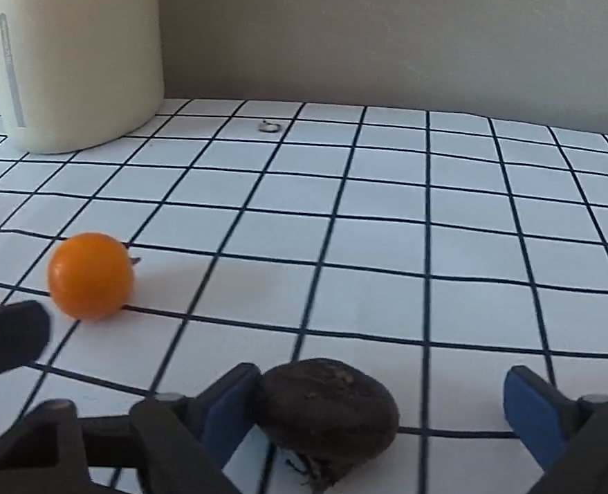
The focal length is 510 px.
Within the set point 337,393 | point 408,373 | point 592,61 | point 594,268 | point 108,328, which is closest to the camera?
point 337,393

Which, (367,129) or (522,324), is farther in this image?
(367,129)

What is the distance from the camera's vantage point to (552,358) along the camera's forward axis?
0.584 ft

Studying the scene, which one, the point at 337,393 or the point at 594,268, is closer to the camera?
the point at 337,393

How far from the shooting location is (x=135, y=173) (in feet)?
1.007

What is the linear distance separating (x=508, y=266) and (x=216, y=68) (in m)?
0.299

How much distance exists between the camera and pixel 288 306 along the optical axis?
0.209 meters

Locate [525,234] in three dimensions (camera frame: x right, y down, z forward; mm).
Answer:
(112, -6, 245)

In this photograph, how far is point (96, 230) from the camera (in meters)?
0.259

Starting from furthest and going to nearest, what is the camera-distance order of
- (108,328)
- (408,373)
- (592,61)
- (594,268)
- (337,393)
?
(592,61), (594,268), (108,328), (408,373), (337,393)

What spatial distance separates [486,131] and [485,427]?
250mm

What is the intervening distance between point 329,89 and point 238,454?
0.319m

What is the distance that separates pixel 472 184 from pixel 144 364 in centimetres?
20.4

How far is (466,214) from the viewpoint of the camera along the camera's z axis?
261mm

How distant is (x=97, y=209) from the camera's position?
10.79 inches

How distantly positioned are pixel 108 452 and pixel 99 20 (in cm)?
29.7

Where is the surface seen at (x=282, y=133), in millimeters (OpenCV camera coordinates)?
(-16, -77, 347)

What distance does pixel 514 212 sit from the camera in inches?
10.31

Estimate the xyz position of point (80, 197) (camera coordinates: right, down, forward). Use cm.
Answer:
(-13.4, -2.9, 28.6)

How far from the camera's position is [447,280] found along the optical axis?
219 mm

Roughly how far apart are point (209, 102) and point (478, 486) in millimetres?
348

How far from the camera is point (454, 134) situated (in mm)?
345

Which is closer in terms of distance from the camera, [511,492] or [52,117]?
[511,492]
